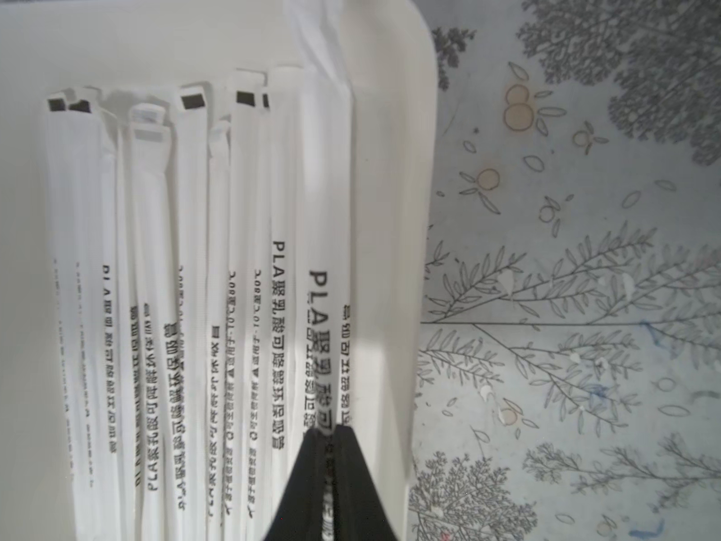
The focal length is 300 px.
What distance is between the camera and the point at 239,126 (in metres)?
0.117

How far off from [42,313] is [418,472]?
0.193m

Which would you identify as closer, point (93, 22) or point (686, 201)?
point (93, 22)

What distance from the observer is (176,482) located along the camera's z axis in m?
0.138

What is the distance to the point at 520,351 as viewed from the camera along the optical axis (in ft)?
0.454

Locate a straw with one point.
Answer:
[324, 291]

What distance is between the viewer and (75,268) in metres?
0.127

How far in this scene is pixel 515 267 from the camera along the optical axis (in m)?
0.134

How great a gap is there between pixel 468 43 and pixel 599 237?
88 millimetres

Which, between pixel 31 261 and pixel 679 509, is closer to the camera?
pixel 31 261

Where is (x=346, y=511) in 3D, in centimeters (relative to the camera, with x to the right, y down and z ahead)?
(-0.3, 4.6, 6.2)

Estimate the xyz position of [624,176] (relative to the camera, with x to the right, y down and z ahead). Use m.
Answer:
(0.101, -0.034, 0.129)

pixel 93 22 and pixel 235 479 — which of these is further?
pixel 235 479

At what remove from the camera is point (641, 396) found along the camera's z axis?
0.140 metres

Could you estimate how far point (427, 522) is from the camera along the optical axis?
0.493 feet

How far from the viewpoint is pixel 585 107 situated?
126 mm

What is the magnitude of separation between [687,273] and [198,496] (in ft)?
0.747
